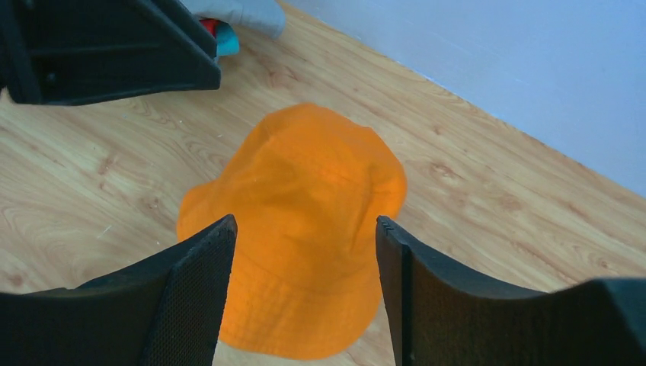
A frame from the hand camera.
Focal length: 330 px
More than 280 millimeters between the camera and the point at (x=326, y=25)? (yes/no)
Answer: yes
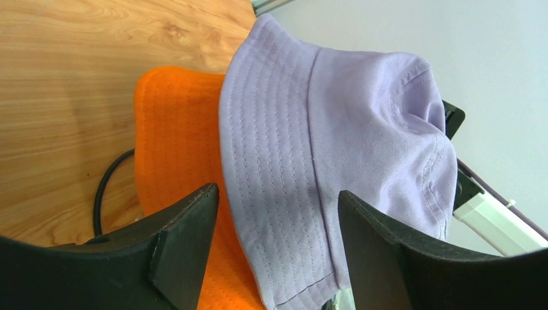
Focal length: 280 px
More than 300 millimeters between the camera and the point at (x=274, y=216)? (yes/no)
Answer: no
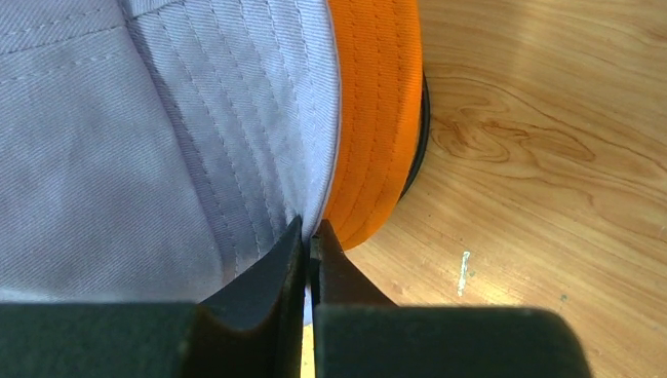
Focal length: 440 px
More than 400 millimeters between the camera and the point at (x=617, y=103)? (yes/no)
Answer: no
